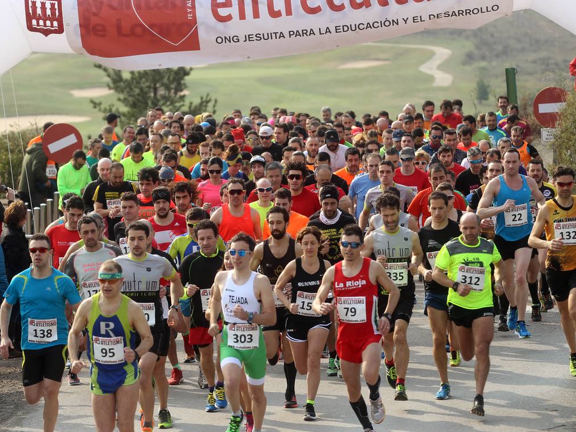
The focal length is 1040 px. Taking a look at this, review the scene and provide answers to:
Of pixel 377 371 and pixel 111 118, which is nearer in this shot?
pixel 377 371

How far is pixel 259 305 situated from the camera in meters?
8.47

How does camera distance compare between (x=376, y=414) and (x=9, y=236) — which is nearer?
(x=376, y=414)

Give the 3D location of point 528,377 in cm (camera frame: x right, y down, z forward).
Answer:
(231, 156, 1009)

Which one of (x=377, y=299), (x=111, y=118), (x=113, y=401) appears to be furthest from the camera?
(x=111, y=118)

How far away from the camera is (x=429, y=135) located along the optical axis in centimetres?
1729

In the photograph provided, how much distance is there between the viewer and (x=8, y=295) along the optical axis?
8727 millimetres

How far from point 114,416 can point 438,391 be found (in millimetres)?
3267

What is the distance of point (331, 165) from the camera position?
48.8ft

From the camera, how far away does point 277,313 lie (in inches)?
382

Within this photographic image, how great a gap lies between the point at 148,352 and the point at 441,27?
697 centimetres

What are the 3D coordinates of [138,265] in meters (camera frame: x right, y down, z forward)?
(-1.29, 0.42, 8.94)

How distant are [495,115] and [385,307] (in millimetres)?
8299

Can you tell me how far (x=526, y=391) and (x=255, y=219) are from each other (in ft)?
10.4

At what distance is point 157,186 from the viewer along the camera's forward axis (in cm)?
1212

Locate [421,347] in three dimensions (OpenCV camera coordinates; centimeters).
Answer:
(149, 146, 1166)

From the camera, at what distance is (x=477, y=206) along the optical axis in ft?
41.5

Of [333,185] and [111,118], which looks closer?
[333,185]

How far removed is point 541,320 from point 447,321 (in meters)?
2.52

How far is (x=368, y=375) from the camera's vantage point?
330 inches

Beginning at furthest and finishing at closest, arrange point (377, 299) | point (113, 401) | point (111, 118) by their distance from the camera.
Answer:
point (111, 118) > point (377, 299) > point (113, 401)

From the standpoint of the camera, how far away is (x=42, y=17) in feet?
43.2

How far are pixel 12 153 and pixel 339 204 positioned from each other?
1520cm
